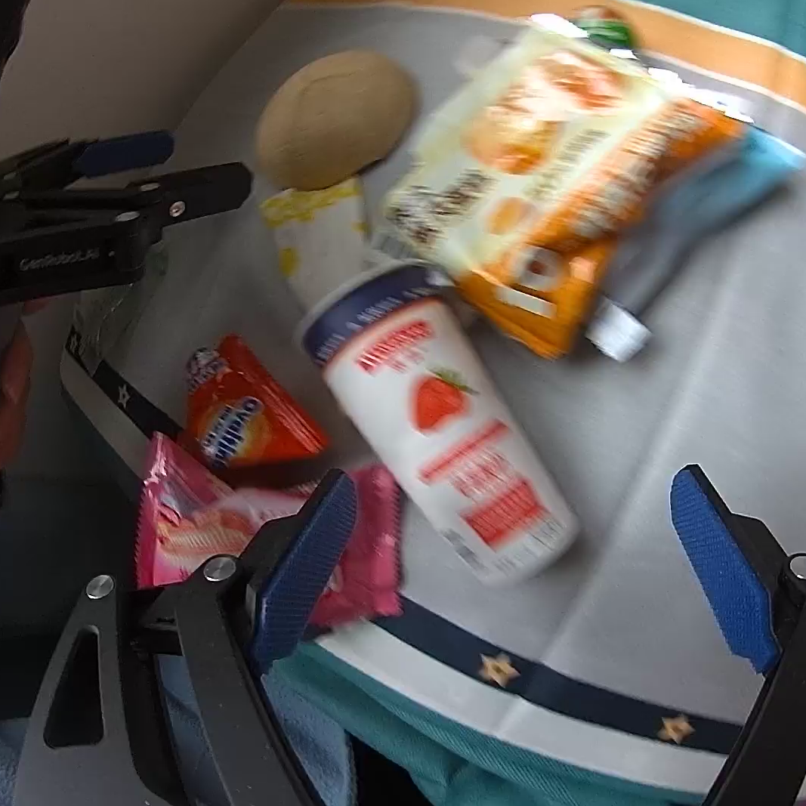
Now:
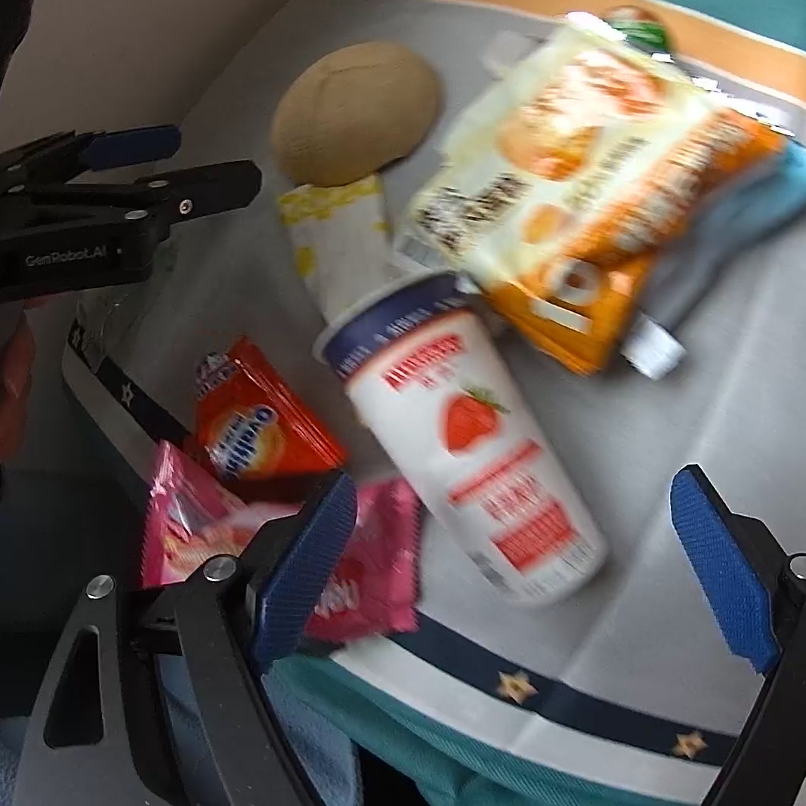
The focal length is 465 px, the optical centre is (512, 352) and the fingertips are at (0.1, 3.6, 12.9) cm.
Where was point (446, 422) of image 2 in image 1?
[415, 403]
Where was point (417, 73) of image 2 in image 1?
[392, 80]
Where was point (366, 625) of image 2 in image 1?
[351, 609]
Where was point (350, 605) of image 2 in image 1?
[334, 588]
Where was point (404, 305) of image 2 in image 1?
[375, 294]
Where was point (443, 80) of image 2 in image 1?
[418, 86]
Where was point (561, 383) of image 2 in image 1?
[532, 369]
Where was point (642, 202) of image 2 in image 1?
[599, 190]
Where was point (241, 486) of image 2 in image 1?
[229, 473]
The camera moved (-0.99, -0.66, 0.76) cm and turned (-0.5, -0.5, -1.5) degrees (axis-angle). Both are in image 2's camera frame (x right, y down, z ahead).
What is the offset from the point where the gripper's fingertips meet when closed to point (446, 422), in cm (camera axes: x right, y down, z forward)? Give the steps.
Same point in image 1: (415, 403)
Lens distortion: small
Corrected for the turn = (415, 403) rotated by (0.5, 0.5, 1.5) degrees = (418, 396)
Shift in x = 418 - 446 = -28 px
Pixels from centre = 418 - 512 = -94 px
Depth = (focal length * move right - pixels from centre * move ahead) / shift = (465 * (-0.99) - (-94) * 0.76) / (-28) = (-460.35 - (-71.44)) / (-28) = -388.91 / (-28) = 13.9 cm
Right of the camera = (x - centre x) * depth / focal length = (446 - 512) * 13.9 / 465 = -2.0 cm
Down from the camera = (y - centre y) * depth / focal length = (422 - 352) * 13.9 / 465 = 2.1 cm
Offset = (right, down, depth) - fingertips = (-2.0, 2.1, 13.9) - (0.1, 3.6, 12.9) = (-2.1, -1.5, 1.0) cm
Would the fingertips close on that exact spot? maybe
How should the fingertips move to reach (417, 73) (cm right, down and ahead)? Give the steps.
Same point in image 1: (392, 80)
Lens distortion: too large to triangulate
Depth: about 20.6 cm
Right of the camera: about -4.9 cm
Down from the camera: about -14.4 cm
Offset = (right, down, depth) - fingertips = (-4.9, -14.4, 20.6) - (0.1, 3.6, 12.9) = (-5.0, -18.0, 7.7) cm
Would the fingertips close on that exact spot? no
